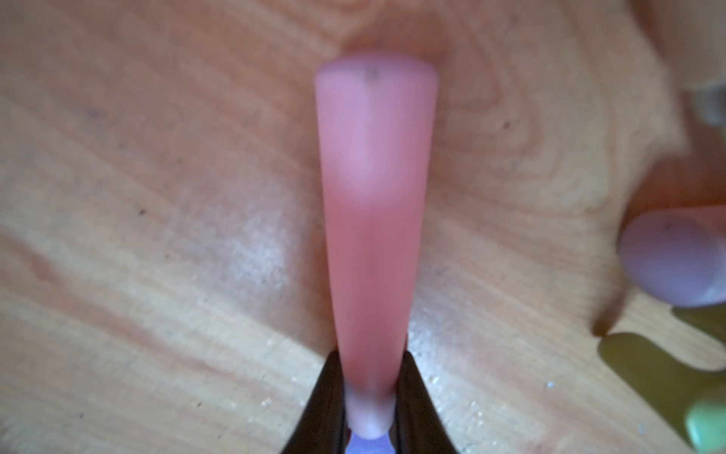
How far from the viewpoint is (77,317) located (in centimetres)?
8.4

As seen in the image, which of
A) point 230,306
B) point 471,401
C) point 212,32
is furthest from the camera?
point 471,401

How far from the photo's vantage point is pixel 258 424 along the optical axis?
0.344ft

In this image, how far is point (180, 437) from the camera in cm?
10.5

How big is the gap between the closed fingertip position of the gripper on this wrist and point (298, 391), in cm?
3.0

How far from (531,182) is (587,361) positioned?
3.18 inches

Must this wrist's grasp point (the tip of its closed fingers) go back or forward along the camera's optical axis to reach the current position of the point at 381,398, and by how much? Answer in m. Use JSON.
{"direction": "back", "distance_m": 0.020}

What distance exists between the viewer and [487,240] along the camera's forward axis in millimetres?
83

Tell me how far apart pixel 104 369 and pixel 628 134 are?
0.188 metres

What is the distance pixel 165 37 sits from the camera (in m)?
0.060

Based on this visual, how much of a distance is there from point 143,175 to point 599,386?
0.185 m

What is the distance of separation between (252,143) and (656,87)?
0.113 meters

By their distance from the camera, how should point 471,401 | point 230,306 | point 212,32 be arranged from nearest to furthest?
point 212,32 < point 230,306 < point 471,401

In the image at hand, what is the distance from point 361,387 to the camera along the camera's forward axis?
7.3cm

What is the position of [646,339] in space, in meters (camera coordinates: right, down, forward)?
(0.097, 0.039, 0.088)

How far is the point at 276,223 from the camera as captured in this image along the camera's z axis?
0.077m

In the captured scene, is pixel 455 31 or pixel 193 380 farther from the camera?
pixel 193 380

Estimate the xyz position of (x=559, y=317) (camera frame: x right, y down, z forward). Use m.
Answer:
(0.072, 0.034, 0.095)

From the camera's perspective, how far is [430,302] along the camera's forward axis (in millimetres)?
89

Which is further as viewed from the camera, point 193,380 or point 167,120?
point 193,380

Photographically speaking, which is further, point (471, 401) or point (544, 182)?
point (471, 401)

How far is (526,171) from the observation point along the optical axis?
3.00 inches

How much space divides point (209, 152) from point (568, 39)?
0.098m

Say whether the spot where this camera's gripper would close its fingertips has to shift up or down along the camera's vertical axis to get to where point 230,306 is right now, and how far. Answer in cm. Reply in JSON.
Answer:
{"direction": "up", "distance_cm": 2.3}

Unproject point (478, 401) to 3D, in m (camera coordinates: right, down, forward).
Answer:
(0.047, 0.072, 0.108)

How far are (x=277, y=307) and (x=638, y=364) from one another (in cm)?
12.0

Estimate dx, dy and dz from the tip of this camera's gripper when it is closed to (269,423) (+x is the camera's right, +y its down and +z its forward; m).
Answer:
(-0.040, 0.029, 0.010)
